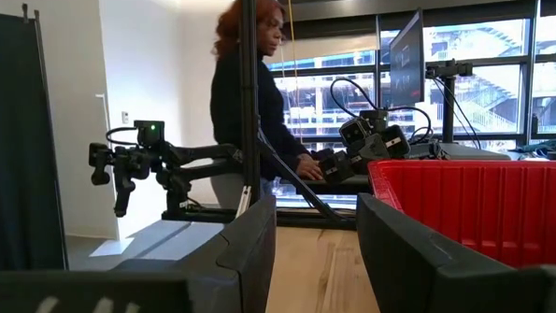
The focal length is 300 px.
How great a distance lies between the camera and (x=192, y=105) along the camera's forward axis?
306.6 centimetres

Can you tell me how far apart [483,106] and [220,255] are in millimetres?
3796

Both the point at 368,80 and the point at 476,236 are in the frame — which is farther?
the point at 368,80

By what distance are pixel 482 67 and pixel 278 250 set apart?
3402 millimetres

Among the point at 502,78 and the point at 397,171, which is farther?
the point at 502,78

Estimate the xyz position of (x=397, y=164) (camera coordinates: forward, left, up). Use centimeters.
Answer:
(52.5, -21.1, -1.5)

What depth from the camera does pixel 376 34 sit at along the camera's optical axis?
3.084 m

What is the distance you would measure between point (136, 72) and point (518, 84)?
368.9cm

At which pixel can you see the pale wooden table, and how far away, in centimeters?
(313, 276), 53.8 centimeters

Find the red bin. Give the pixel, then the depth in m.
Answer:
(473, 206), 0.502 m

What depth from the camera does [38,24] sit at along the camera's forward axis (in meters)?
1.802

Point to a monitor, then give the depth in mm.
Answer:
[408, 55], 1107 mm

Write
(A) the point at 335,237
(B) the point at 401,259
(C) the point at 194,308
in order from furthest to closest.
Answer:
(A) the point at 335,237, (B) the point at 401,259, (C) the point at 194,308

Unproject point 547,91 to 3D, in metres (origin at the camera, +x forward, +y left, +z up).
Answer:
(2.944, -2.744, 0.667)

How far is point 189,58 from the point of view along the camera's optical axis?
2993mm

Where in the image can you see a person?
(266, 107)

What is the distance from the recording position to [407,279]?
6.9 cm

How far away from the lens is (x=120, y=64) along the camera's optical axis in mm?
2383

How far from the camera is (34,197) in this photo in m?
1.966

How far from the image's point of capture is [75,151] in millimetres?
2444

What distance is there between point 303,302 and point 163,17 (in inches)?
115.64

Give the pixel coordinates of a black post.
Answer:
(247,42)
